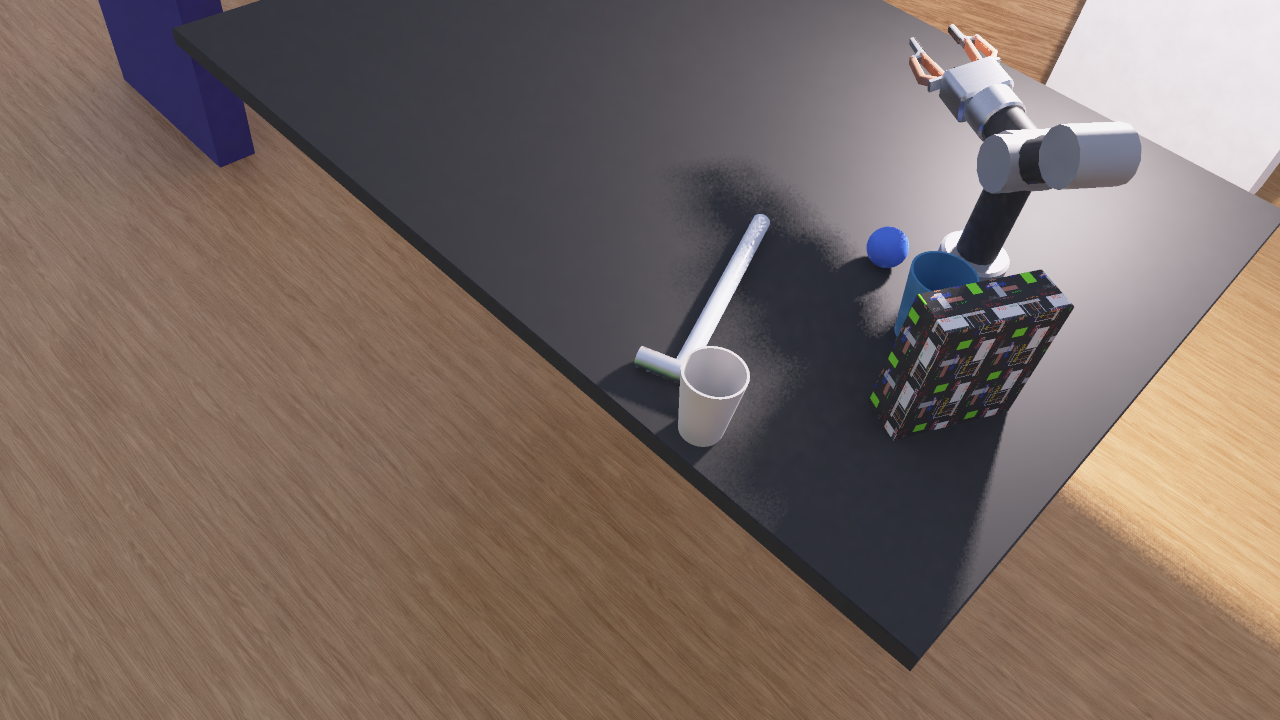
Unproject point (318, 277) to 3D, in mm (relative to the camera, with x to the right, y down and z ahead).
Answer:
(-811, -208, 2438)

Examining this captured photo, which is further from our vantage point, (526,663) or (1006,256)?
(526,663)

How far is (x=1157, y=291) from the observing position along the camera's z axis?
137.2 cm

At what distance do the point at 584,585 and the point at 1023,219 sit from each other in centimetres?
108.3

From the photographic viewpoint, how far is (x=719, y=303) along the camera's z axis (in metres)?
1.22

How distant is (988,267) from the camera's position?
4.301ft

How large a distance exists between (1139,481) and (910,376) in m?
1.53

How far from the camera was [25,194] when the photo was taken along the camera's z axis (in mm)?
2517

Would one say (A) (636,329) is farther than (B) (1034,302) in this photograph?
Yes

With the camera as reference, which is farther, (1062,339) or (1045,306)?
(1062,339)

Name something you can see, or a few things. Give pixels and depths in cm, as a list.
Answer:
- hammer [711, 309]: 121.2 cm
- cup [714, 380]: 109.6 cm

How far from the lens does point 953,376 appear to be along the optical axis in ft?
3.52

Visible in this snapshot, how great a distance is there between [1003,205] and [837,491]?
45.1cm

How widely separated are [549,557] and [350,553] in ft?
1.31

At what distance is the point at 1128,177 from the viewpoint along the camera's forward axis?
1.09 metres

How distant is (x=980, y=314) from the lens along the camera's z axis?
3.361ft

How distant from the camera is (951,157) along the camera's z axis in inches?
60.41

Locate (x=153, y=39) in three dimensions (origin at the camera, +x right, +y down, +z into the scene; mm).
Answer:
(-1276, -841, 2536)
